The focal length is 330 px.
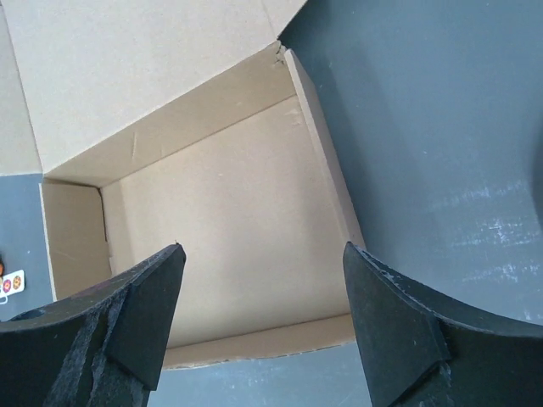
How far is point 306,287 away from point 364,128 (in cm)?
13.3

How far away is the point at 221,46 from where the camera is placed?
9.06 inches

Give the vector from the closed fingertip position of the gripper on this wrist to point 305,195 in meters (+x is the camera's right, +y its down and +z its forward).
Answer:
(0.032, -0.029, 0.122)

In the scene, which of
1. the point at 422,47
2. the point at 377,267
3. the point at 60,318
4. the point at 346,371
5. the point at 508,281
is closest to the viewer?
the point at 60,318

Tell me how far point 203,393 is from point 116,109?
263mm

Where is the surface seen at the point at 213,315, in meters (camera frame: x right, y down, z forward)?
(-0.053, 0.099, 0.302)

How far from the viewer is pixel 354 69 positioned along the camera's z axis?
10.08 inches

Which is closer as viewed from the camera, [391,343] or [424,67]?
[391,343]

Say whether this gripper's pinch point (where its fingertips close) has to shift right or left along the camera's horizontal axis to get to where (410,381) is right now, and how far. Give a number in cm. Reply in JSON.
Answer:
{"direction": "right", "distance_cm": 3.8}

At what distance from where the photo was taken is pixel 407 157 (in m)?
0.24

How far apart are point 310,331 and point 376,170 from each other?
0.13 meters

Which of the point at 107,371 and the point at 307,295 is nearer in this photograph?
the point at 107,371

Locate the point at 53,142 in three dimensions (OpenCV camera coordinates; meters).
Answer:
(-0.197, -0.058, 0.298)

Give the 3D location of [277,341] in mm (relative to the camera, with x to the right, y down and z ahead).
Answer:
(4, 97, 239)

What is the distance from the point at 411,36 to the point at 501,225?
147 mm

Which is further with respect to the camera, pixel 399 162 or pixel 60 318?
pixel 399 162

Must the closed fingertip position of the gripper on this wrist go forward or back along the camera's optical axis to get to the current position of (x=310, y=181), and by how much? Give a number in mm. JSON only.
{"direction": "forward", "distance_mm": 120}

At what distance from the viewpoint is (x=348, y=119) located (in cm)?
25.8

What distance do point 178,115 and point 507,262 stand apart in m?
0.26

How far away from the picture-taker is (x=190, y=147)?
0.32 m

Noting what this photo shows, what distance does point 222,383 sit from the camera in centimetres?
30.0

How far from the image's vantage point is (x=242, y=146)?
293 mm

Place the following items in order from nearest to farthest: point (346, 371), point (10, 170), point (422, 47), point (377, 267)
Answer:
1. point (377, 267)
2. point (422, 47)
3. point (346, 371)
4. point (10, 170)

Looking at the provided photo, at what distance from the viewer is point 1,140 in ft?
1.01

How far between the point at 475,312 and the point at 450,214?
17.1 centimetres

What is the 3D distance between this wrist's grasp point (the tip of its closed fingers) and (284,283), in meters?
0.14

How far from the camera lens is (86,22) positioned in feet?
0.92
